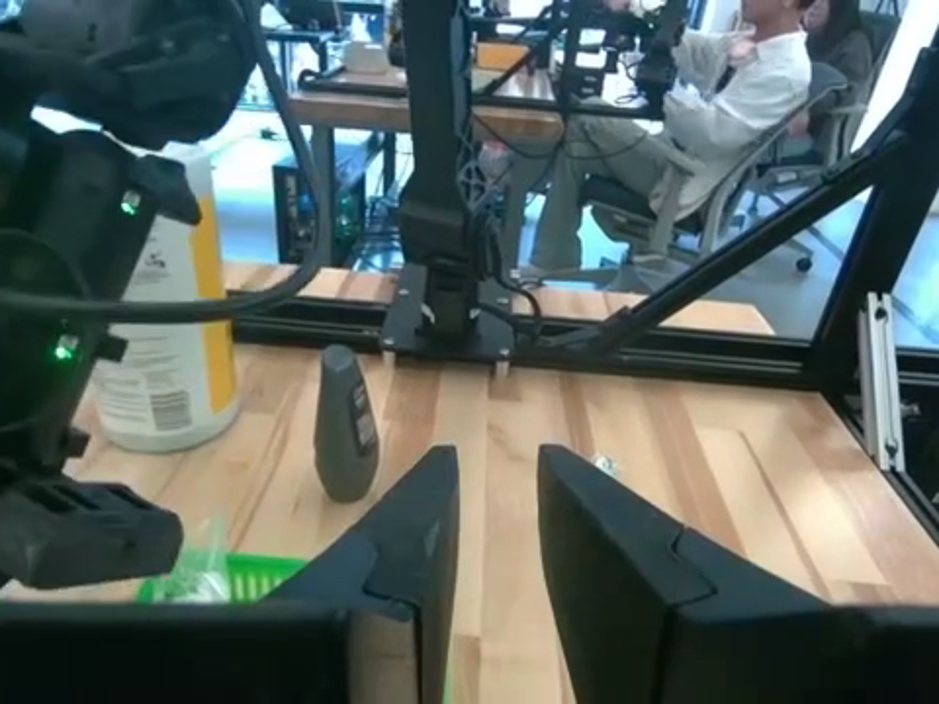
the dark small bottle at (x=347, y=433) left/right of gripper	Left
gripper advance needed to reach the dark small bottle at (x=347, y=433)	27.3 centimetres
